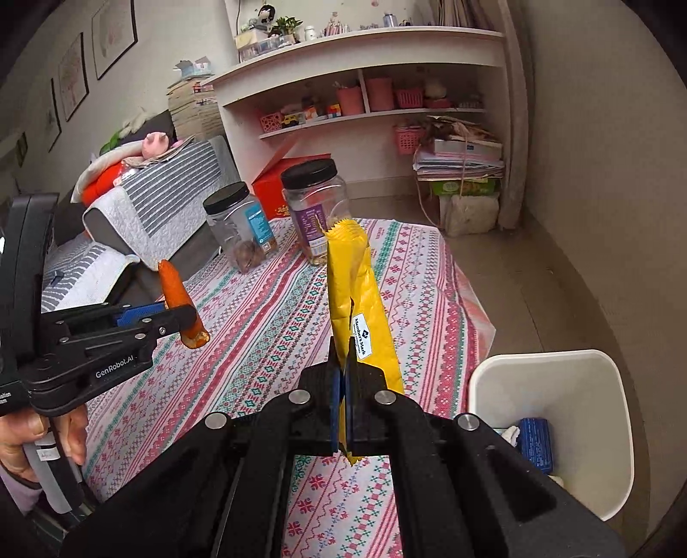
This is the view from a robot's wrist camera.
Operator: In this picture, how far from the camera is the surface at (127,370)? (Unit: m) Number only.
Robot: 0.095
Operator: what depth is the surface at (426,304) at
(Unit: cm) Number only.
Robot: 34.8
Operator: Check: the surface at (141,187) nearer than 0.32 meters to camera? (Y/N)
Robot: N.
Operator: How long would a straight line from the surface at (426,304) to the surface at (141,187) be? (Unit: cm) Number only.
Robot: 90.4
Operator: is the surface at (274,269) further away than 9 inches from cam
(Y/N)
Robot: Y.
